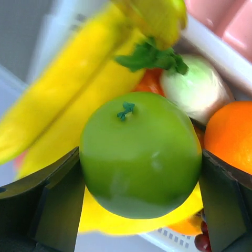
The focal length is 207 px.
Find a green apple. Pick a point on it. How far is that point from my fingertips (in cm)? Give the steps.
Where the fingertips would meet: pixel (142, 152), depth ≈ 14.9 cm
Green apple: pixel (142, 157), depth ≈ 10.6 cm
Ahead = object depth - fingertip depth = 10.6 - 14.9 = -4.3 cm
Right of the fingertips ≈ 0.1 cm
Down from the fingertips ≈ -0.2 cm
Straight-line distance = sqrt(ahead^2 + right^2 + down^2) = sqrt((-4.3)^2 + 0.1^2 + (-0.2)^2) = 4.3 cm
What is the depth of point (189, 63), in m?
0.179
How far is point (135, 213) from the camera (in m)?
0.119
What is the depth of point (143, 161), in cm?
10.6
